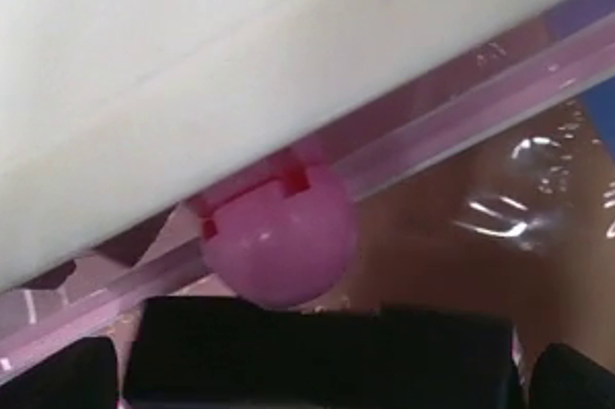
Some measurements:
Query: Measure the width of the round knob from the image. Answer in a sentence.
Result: I'd say 0.7 in.
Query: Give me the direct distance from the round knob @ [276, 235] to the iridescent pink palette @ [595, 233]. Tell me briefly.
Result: roughly 4.4 in
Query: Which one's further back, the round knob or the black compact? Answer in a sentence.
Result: The black compact is the farther one.
